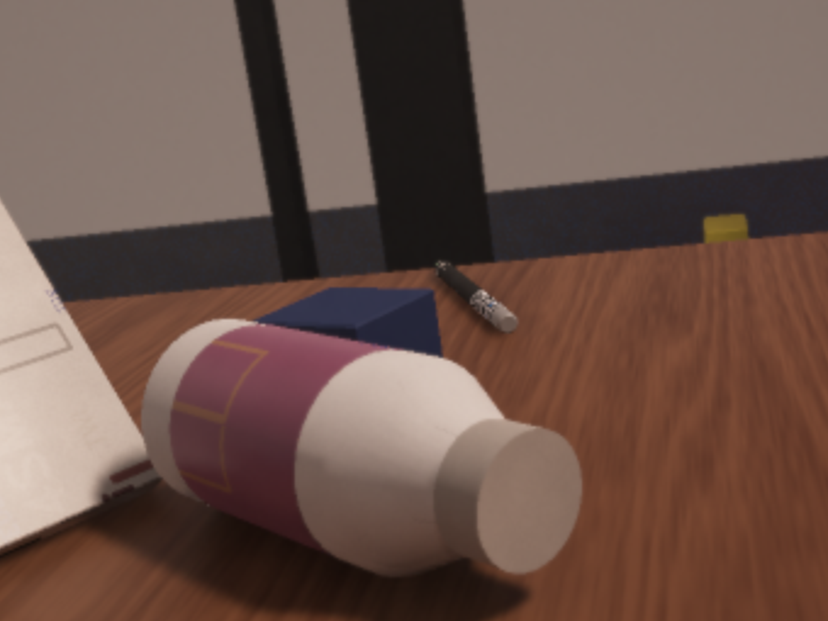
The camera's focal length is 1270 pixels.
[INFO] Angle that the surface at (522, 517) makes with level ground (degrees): 90
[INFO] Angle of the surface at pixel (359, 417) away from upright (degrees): 42
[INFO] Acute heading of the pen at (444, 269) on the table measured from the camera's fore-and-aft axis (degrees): 9
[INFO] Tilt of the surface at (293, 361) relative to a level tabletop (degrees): 19
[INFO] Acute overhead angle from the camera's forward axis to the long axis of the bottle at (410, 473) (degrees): 38
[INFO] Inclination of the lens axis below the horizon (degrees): 14
